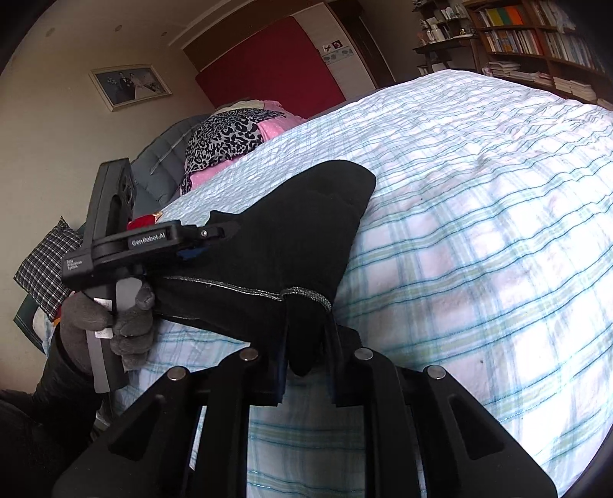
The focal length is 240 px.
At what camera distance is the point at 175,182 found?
164.7cm

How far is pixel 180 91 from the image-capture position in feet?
7.875

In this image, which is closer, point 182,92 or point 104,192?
point 104,192

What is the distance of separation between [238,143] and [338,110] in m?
0.643

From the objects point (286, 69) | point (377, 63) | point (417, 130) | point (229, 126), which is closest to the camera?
point (417, 130)

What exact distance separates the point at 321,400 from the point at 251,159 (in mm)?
764

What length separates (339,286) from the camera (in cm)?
14.6

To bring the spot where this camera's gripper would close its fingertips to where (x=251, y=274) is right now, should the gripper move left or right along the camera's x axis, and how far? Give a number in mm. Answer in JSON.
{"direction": "left", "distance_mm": 39}

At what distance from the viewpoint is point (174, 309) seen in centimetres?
18.7

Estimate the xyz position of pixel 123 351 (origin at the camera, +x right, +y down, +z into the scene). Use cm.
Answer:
(-16.9, 9.4, 16.0)

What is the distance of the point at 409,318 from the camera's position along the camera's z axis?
0.106m

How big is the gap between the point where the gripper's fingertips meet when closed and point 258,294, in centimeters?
4.6

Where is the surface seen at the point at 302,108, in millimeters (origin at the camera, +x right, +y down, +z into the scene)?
(-6, -2185, 3158)

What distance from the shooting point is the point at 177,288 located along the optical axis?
0.188m

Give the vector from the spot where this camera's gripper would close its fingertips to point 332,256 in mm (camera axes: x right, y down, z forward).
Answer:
(16, -34, 11)

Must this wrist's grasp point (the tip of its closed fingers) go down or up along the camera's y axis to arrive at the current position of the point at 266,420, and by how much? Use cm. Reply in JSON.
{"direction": "down", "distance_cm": 5.9}

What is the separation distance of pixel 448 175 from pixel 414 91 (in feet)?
1.651

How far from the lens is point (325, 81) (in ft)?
9.416

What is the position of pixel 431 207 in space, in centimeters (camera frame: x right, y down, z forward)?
(9.4, -3.2, 15.2)

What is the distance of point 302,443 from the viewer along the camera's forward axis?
3.54 inches

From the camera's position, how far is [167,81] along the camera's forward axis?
2.154 metres

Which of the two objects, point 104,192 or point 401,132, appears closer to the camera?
point 104,192

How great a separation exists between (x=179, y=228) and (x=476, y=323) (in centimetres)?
19.7

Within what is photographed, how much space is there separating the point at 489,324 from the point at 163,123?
9.485 ft

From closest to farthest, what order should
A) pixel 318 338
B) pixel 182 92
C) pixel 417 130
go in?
pixel 318 338 < pixel 417 130 < pixel 182 92

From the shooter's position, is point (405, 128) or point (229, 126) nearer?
point (405, 128)

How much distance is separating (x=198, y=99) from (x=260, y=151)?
127.75 inches
